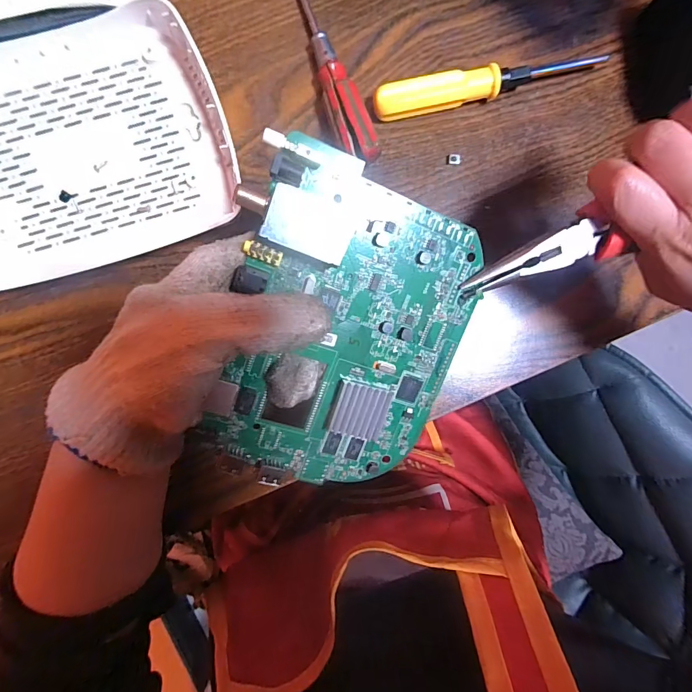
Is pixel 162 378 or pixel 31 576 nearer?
pixel 162 378

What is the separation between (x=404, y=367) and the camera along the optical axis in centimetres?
21.6

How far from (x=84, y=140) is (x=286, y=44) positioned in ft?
0.462

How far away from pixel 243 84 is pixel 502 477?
42.0 centimetres

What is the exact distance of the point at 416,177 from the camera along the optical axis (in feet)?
0.902

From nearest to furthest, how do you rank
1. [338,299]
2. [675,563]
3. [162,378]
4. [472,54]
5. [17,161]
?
[162,378] < [338,299] < [17,161] < [472,54] < [675,563]

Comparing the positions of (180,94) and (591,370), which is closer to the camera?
(180,94)

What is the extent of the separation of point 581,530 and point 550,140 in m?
0.494

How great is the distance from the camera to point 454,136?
275 mm

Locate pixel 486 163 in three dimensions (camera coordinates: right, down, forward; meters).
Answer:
(0.098, -0.127, 0.278)

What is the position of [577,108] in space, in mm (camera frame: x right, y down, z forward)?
(161, -166, 280)

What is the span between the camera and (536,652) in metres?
0.161

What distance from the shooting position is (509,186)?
11.12 inches

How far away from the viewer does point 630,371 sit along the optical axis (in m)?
0.480

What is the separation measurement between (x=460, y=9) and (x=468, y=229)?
178 millimetres

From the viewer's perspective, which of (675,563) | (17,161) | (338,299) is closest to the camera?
(338,299)

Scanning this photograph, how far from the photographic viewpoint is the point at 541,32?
0.279 metres

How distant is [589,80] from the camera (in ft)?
0.914

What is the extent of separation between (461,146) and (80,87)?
0.795 feet

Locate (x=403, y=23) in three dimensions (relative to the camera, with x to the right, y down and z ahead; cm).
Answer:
(3.8, -21.3, 26.6)

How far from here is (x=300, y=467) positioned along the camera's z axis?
0.218 metres

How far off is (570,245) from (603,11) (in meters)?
0.214

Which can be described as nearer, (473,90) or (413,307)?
(413,307)
